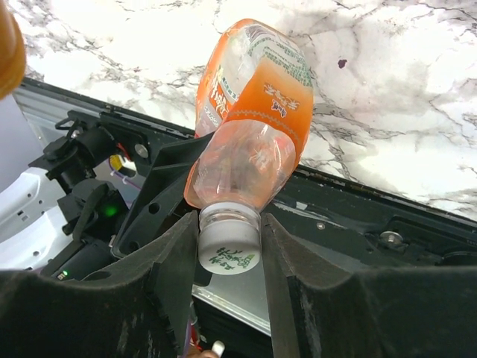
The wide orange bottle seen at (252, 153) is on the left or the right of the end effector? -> right
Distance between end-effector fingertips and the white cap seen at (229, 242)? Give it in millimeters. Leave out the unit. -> 21
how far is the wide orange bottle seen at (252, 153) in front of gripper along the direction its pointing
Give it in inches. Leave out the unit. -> 1.2
